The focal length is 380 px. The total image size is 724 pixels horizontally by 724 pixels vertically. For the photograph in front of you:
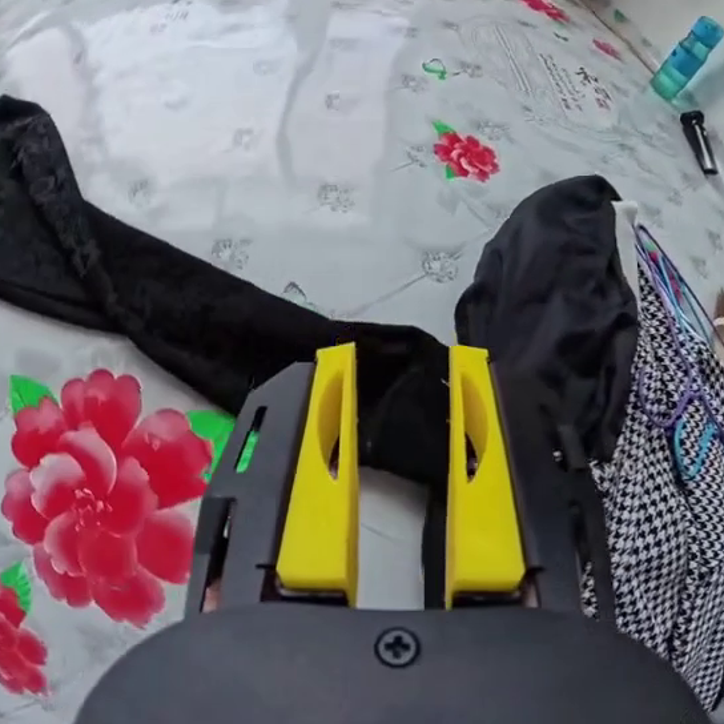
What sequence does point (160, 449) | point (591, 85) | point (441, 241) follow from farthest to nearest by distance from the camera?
point (591, 85) > point (441, 241) > point (160, 449)

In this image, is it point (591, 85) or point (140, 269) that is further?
point (591, 85)

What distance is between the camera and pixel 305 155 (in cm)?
31.3

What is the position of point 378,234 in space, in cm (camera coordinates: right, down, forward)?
(1.3, -10.6, 30.3)

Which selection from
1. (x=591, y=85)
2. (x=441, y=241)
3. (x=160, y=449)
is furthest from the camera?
(x=591, y=85)

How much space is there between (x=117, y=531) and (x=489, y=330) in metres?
0.297

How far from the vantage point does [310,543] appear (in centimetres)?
6.5

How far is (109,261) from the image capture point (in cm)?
25.2

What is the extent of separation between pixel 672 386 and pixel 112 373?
18.60 inches

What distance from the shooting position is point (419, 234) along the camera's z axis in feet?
1.017

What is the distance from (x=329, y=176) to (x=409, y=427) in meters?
0.227

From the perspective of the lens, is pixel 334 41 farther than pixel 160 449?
Yes

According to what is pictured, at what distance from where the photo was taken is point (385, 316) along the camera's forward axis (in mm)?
286

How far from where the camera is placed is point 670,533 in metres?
0.220

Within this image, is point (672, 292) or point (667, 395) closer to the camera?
point (667, 395)

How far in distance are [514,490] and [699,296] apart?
20.73 inches

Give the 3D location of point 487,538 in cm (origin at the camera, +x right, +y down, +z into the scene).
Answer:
(2.3, 3.3, 6.3)

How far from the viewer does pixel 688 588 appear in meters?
0.203

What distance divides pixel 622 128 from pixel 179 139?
62.1 cm

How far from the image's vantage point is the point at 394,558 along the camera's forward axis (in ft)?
0.794

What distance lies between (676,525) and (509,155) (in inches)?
15.80

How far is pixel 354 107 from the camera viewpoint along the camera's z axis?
339 millimetres

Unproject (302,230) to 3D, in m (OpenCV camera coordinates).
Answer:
(-0.049, -0.106, 0.293)
